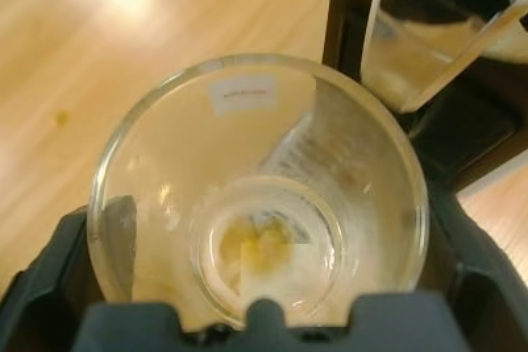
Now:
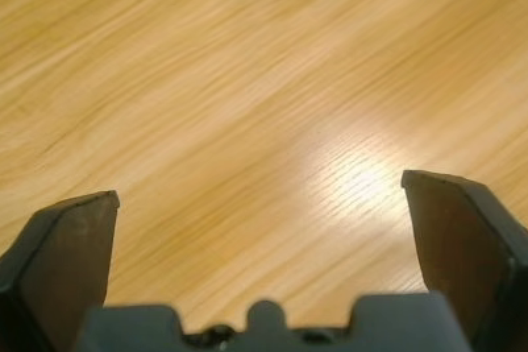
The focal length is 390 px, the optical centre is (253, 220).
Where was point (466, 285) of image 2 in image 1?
on the gripper
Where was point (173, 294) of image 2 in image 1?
out of view
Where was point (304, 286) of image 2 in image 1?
out of view
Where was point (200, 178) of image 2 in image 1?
out of view
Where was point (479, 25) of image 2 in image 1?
out of view
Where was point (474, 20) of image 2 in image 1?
out of view
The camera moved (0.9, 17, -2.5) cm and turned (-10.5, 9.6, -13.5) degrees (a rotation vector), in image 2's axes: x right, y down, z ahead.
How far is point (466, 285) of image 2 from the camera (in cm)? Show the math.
Same point in image 1: it moves with the camera, so can't triangulate
Estimated depth ≈ 8.8 cm
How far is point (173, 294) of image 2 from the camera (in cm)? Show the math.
Same point in image 1: out of view, so can't triangulate
Estimated depth ≈ 24.6 cm
